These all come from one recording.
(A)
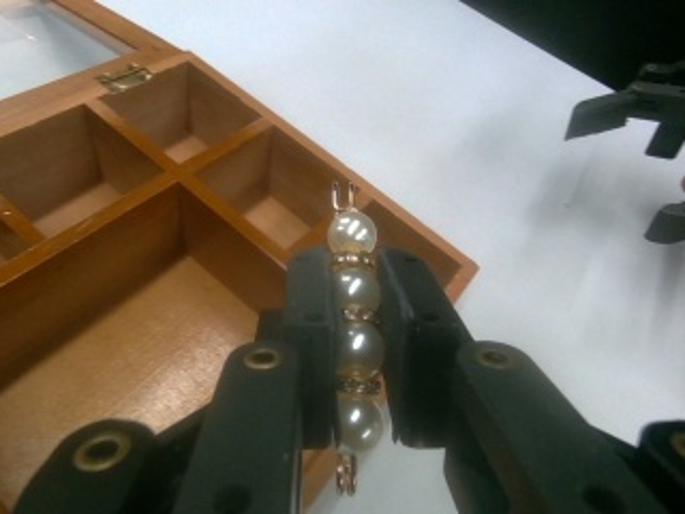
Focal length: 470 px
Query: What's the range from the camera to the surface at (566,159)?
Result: 39.5 centimeters
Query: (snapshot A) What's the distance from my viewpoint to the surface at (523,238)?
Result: 32.3 centimeters
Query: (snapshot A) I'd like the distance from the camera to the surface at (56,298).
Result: 17.4 centimeters
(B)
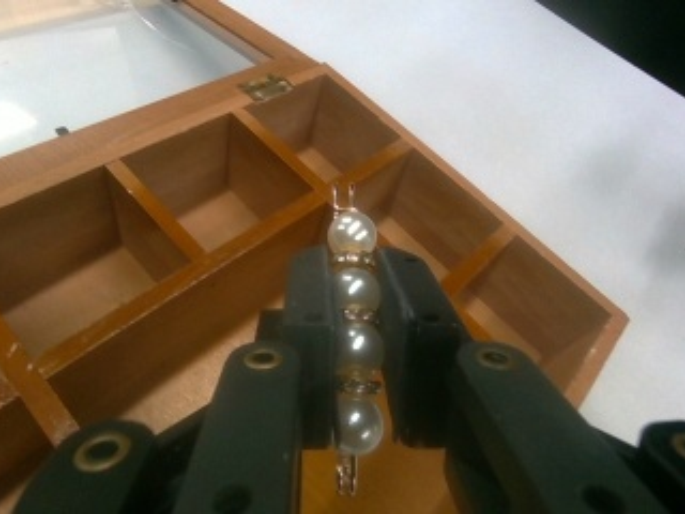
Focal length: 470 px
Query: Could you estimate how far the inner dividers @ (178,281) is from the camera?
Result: 15.5 centimeters
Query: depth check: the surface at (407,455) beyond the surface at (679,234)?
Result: No
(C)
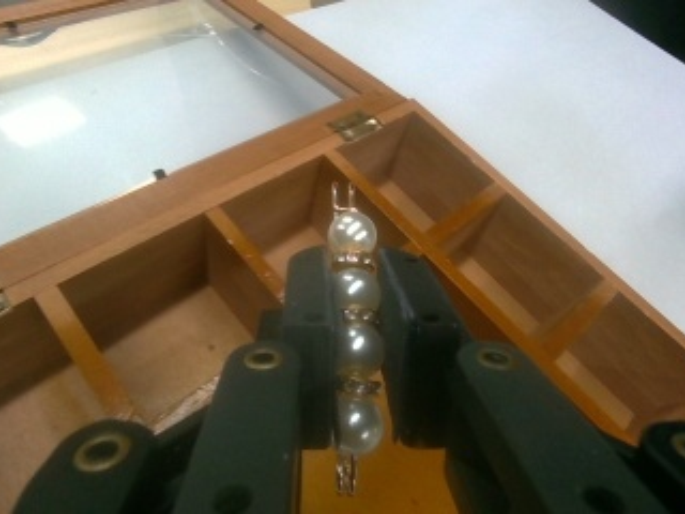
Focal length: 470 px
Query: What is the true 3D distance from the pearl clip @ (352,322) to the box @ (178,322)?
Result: 13.2 centimeters
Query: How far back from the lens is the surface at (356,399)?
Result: 8.3 centimeters
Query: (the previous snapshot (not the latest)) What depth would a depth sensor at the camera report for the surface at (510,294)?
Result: 24.0 centimeters
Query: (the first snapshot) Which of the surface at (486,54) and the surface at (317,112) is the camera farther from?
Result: The surface at (486,54)
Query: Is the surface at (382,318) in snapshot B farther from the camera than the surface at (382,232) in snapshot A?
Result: No
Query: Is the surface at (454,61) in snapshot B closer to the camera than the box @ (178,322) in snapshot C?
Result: No
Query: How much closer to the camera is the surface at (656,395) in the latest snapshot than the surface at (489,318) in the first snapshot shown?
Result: 5.3 centimeters
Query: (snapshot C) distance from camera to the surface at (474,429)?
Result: 6.4 centimeters
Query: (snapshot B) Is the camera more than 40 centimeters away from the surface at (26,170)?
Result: No
